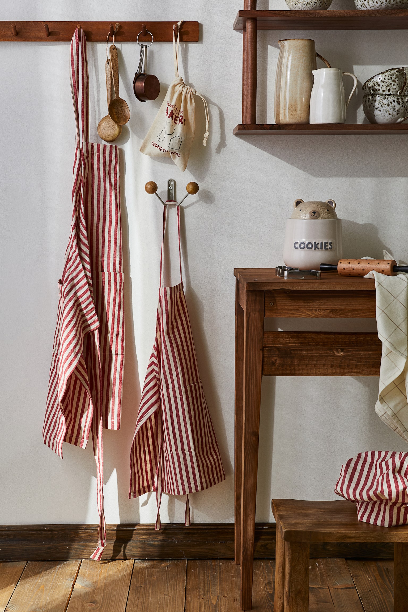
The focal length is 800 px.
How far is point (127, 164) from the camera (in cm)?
200.0
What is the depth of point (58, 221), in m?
2.020
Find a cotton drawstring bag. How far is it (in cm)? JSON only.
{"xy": [174, 120], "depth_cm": 192.6}
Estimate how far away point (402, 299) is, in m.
1.716
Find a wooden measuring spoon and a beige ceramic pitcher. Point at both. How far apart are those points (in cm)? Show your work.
Wooden measuring spoon: pixel (106, 120), depth ≈ 195.8 cm
Beige ceramic pitcher: pixel (295, 80), depth ≈ 186.6 cm
Difference in the image plane ≈ 45.8 cm
Depth difference = 195.8 − 186.6 = 9.2 cm
Straight-line distance = √(difference in the image plane² + depth difference²) = √(45.8² + 9.2²) = 46.7 cm
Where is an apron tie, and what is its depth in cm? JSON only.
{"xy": [98, 449], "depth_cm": 202.8}
